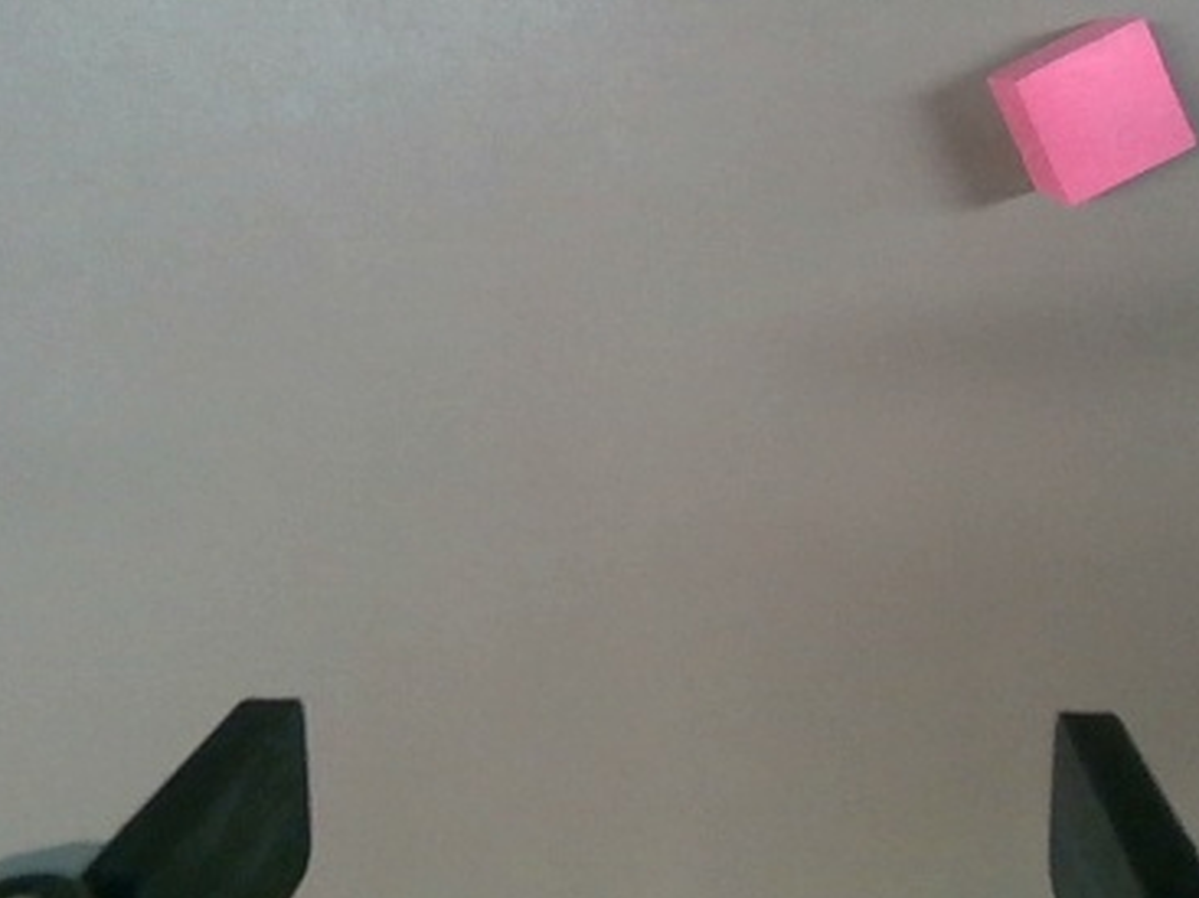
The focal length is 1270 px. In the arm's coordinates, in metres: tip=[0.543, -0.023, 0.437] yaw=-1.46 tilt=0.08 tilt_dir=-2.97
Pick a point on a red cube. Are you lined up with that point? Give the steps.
Red cube: pixel (1096, 109)
Spot straight below the gripper: (735, 277)
Gap right in the image ≈ 0.154 m
Gap up in the image ≈ 0.078 m
Image right, in the arm's axes = (cos(yaw), sin(yaw)) = (cos(-1.46), sin(-1.46)) = (0.111, -0.994)
Image up, in the arm's axes = (-sin(yaw), cos(yaw)) = (0.994, 0.111)
Move = gap right · image right + gap up · image up = 0.154 · (0.111, -0.994) + 0.078 · (0.994, 0.111) = (0.095, -0.144) m
New position = tip + move = (0.543, -0.023) + (0.095, -0.144) = (0.638, -0.167) m
Distance to move = √(0.095² + (-0.144)²) = 0.173 m
Lined up (within 0.02 m)? 0.173 ≥ 0.02, so no
